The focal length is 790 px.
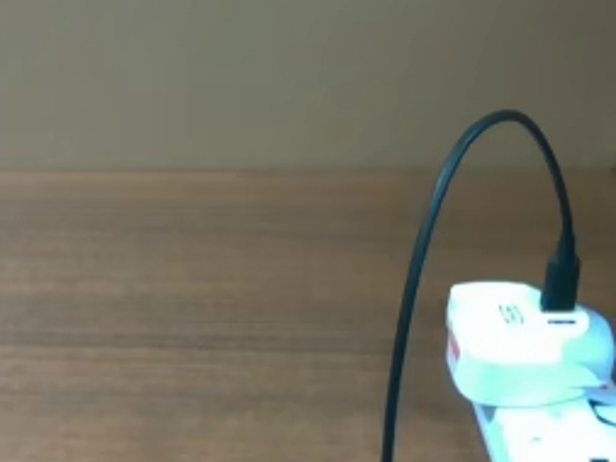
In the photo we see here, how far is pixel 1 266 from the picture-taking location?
50.1 cm

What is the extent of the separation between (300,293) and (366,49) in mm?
222

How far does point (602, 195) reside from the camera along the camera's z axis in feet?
2.040

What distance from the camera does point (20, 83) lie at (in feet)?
1.969

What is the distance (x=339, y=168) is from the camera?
65.2cm

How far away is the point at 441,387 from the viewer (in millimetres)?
410

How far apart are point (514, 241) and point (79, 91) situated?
346 mm

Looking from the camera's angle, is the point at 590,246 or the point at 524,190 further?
the point at 524,190

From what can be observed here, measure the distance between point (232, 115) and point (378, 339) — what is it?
0.255 meters

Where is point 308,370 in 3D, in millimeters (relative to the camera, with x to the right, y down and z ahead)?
(-1, 73, 419)

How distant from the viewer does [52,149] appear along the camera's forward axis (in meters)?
0.628

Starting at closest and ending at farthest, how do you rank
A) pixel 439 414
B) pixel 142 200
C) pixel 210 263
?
pixel 439 414 → pixel 210 263 → pixel 142 200

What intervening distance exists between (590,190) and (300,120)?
0.764 ft

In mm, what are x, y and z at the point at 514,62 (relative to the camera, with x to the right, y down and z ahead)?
(161, -133, 621)

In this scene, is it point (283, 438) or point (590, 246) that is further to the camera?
point (590, 246)

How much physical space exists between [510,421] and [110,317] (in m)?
0.229

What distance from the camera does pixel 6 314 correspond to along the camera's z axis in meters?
0.452

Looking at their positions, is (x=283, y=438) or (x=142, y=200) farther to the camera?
(x=142, y=200)

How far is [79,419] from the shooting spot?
0.378 metres

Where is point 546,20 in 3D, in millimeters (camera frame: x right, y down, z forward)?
(182, -162, 606)

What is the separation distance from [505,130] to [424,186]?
86mm

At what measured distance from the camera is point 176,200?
0.593 m

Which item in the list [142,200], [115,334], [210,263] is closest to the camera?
[115,334]
